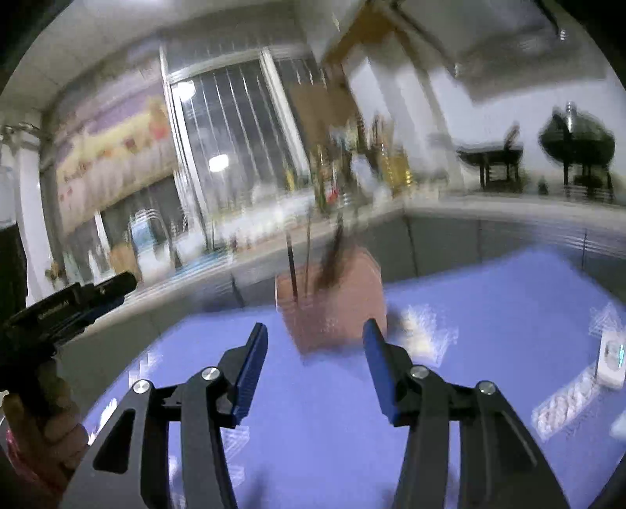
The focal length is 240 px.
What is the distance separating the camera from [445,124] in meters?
1.02

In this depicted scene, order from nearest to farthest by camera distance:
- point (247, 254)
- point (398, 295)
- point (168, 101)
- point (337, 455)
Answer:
point (337, 455) < point (398, 295) < point (247, 254) < point (168, 101)

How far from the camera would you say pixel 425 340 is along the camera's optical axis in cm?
32.8

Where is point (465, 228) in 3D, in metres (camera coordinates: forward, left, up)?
(0.670, -0.494, 0.130)

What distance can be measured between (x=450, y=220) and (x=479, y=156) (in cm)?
26.1

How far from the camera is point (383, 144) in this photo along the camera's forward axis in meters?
1.09

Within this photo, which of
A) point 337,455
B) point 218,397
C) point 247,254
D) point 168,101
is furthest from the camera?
point 168,101

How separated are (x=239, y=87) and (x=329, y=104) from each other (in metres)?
0.67

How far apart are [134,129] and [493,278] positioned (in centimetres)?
188.0

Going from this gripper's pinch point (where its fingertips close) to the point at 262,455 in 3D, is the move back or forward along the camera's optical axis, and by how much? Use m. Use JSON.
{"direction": "forward", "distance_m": 0.087}

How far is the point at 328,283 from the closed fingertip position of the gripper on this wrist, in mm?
214

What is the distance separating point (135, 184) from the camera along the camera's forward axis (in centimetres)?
111.7

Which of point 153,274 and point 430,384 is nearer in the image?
point 430,384

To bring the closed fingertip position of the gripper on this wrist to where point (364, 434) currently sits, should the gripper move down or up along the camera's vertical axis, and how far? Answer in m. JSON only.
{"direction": "down", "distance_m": 0.148}

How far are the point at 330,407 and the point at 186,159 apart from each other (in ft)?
4.99

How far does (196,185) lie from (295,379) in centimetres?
138.1

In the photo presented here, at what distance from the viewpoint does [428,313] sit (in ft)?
1.26

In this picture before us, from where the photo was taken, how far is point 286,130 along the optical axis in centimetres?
134.6

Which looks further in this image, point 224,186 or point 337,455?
point 224,186

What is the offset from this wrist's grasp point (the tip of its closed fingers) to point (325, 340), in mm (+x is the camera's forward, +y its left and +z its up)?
(241, -16, -77)

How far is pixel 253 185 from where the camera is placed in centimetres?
149.5

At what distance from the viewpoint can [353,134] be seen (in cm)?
119.7

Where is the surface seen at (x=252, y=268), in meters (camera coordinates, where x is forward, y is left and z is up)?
(0.841, 0.220, -0.003)

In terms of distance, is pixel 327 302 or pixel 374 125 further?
pixel 374 125

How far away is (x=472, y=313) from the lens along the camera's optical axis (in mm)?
339

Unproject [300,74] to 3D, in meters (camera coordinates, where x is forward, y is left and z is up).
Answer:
(1.346, 0.104, 1.416)

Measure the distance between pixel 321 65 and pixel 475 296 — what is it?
72.34 inches
